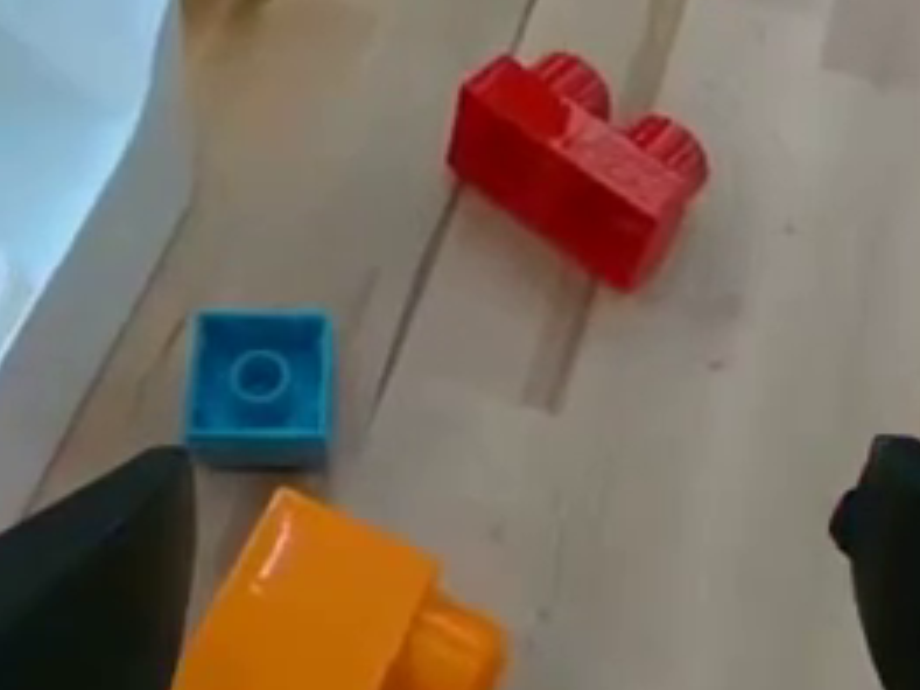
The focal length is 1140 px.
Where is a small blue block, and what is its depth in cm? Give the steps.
Location: (260, 383)
Endpoints: (257, 309), (257, 467)
Apparent span = 467 − 309 = 158 px
Physical span ≈ 3.7 cm
Depth = focal length × physical span ÷ apparent span = 1140 × 3.7 ÷ 158 = 26.7 cm
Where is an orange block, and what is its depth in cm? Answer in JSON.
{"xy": [306, 681], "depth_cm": 22.1}
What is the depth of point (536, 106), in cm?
29.0
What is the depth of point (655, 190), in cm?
27.8
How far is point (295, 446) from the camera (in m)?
0.26
